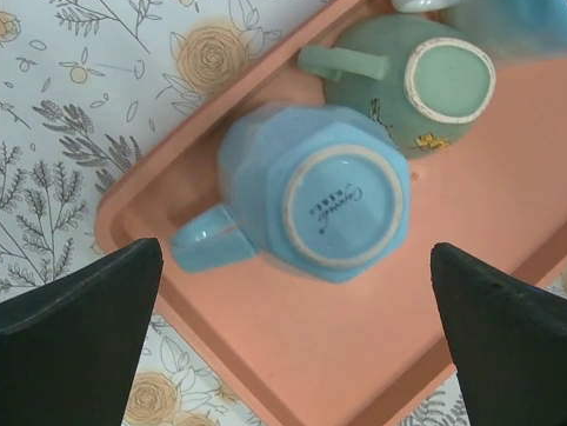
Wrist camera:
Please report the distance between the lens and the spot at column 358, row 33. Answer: Looks like 24.9 centimeters.
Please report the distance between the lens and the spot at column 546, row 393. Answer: Looks like 8.0 centimeters.
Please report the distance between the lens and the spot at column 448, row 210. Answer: Looks like 30.6 centimeters.
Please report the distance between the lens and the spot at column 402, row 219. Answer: Looks like 17.8 centimeters.
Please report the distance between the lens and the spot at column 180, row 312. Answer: Looks like 26.5 centimeters.
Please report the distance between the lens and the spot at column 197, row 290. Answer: Looks like 28.4 centimeters.
